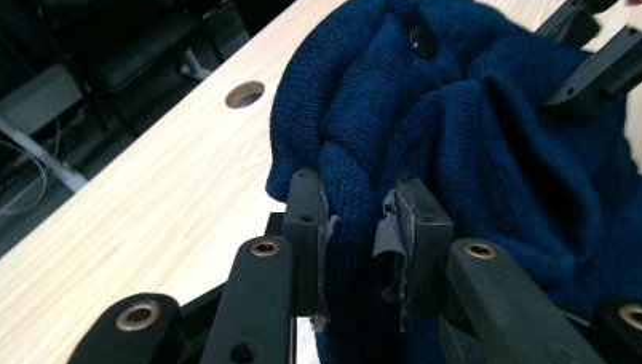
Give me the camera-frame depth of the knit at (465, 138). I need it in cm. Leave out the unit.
10.0
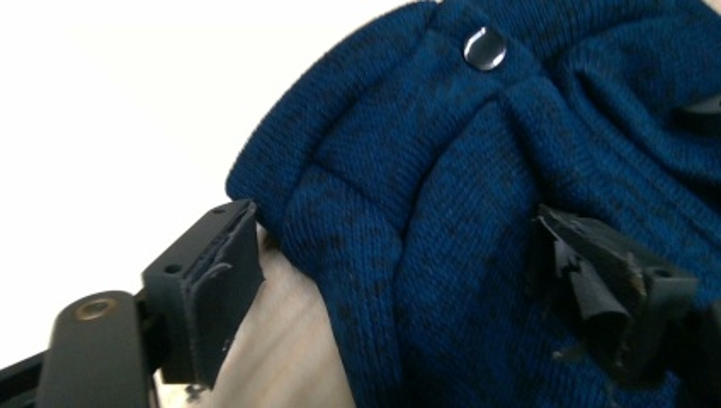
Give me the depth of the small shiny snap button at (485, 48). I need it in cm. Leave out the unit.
10.4
